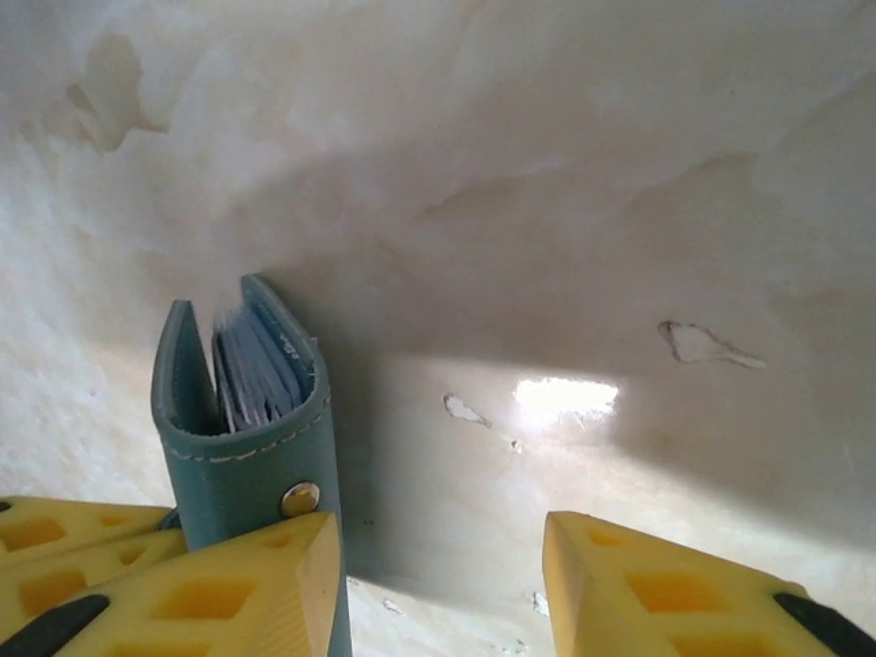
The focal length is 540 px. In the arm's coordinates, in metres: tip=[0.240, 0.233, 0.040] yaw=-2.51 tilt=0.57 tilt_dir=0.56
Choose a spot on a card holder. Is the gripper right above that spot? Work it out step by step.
Card holder: at (229, 478)
Spot straight below the gripper: (517, 447)
Offset right in the picture: about -0.025 m
Offset up in the picture: about 0.016 m (as if seen from straight overhead; perspective puts the point's pixel below the landing spot)
Picture right, in the arm's axes = (cos(yaw), sin(yaw)) = (cos(-2.51), sin(-2.51)) = (-0.807, -0.590)
Picture up, in the arm's axes = (-sin(yaw), cos(yaw)) = (0.590, -0.807)
Move = offset right * picture right + offset up * picture up = -0.025 * (-0.807, -0.590) + 0.016 * (0.590, -0.807) = (0.030, 0.002) m
New position = tip + move = (0.240, 0.233) + (0.030, 0.002) = (0.270, 0.235) m
Length of the move = sqrt(0.030^2 + 0.002^2) = 0.030 m
Lined up (within 0.02 m)? 0.030 >= 0.02, so no
